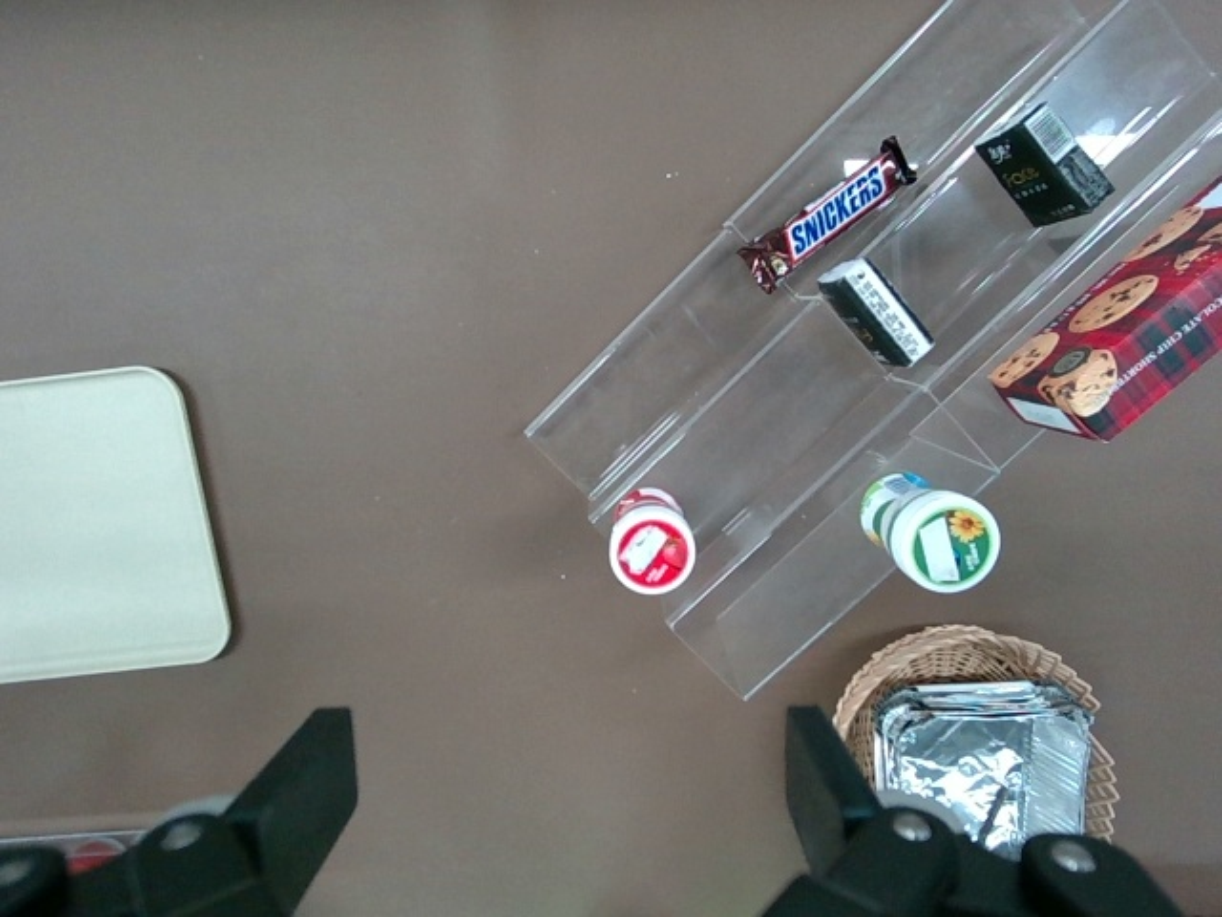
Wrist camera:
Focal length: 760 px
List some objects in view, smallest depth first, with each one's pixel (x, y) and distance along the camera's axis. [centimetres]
1. white cup with red label: [652, 545], 44.4 cm
2. chocolate candy bar: [873, 310], 45.0 cm
3. chocolate candy bar: [774, 255], 51.7 cm
4. clear acrylic rack: [768, 423], 62.0 cm
5. wicker basket: [936, 654], 63.2 cm

